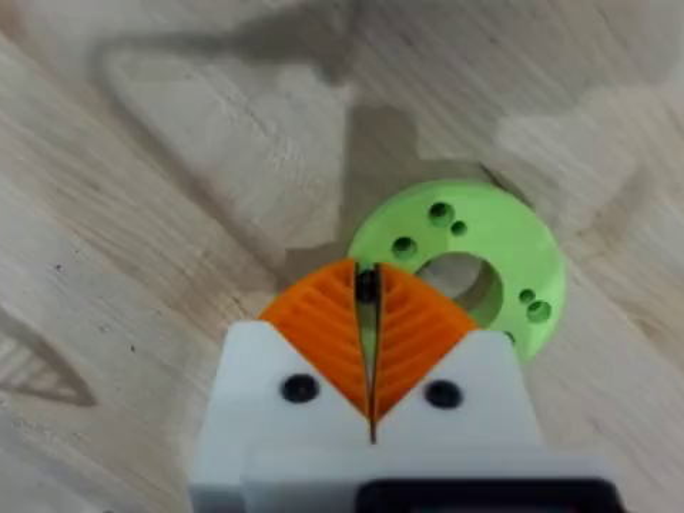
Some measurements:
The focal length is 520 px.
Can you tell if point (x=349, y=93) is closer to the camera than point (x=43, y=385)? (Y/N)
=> Y
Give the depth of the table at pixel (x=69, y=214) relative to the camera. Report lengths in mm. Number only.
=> 214
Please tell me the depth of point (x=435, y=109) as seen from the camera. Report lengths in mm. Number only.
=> 199
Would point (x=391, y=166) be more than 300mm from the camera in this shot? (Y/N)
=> N
